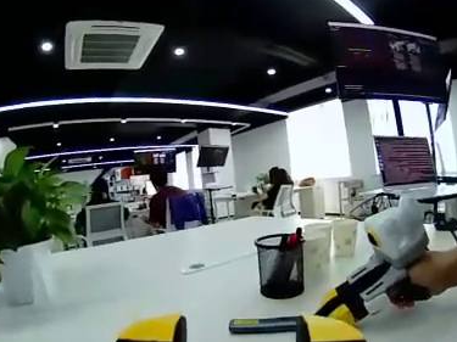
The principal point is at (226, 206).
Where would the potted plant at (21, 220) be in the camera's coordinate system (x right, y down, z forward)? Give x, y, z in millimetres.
(-385, 28, 341)
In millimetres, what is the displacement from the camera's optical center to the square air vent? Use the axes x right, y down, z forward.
(-1357, -1592, 1892)
